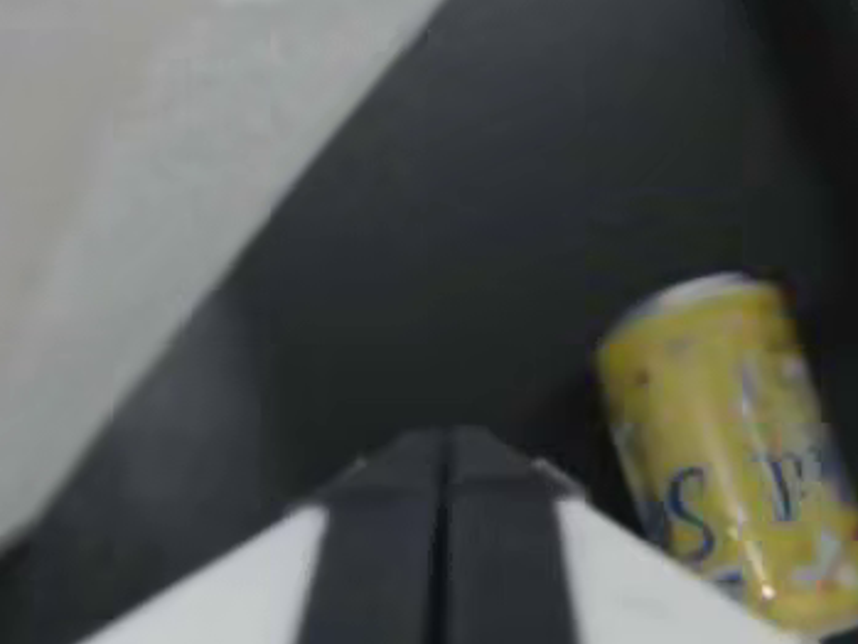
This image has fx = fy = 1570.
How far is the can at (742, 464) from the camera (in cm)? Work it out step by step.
Actual size: about 6.4 cm
Endpoints: (637, 504), (829, 432)
Size in pixels = sqrt((829 - 637)^2 + (504 - 432)^2) = 205 px
Distance from the camera = focal length * actual size / size in pixels = 1570 * 6.4 / 205 = 49.0 cm
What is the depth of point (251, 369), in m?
0.49
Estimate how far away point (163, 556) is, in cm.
45.3
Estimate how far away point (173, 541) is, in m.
0.46
